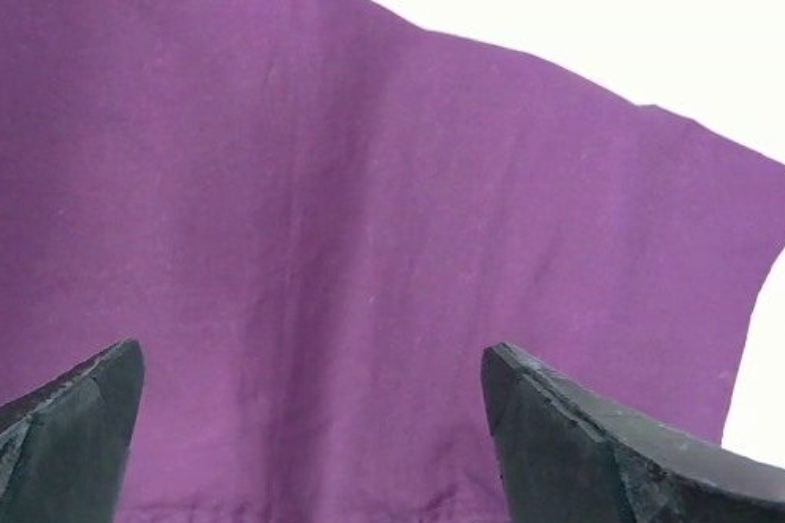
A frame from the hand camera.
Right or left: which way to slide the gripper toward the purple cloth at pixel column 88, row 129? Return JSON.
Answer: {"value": "left"}
